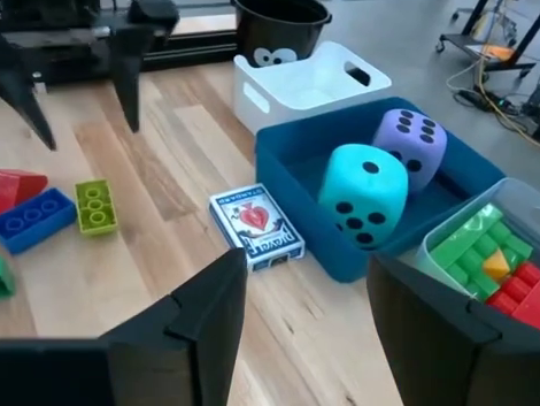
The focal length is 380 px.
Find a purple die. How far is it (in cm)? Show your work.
Pixel: (414, 142)
Opposite edges: (388, 110), (435, 173)
Apparent size = √((435 - 388)² + (173 - 110)²) = 79 px
Physical size ≈ 9.5 cm
Depth = focal length × physical size / apparent size = 380 × 9.5 / 79 = 45.7 cm
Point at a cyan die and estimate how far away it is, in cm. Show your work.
Pixel: (365, 193)
Opposite edges: (323, 184), (403, 208)
Apparent size = √((403 - 323)² + (208 - 184)²) = 84 px
Physical size ≈ 8.0 cm
Depth = focal length × physical size / apparent size = 380 × 8.0 / 84 = 36.2 cm
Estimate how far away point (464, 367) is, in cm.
6.2
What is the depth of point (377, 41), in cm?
308.3
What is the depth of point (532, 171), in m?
2.21
